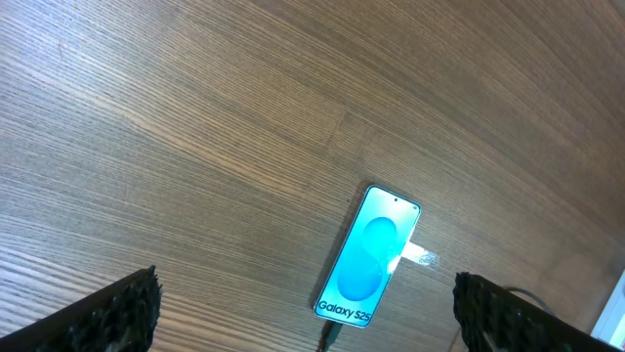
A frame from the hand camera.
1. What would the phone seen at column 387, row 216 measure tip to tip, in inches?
Roughly 5.8 in.
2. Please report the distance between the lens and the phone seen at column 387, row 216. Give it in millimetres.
It's roughly 329 mm from the lens.
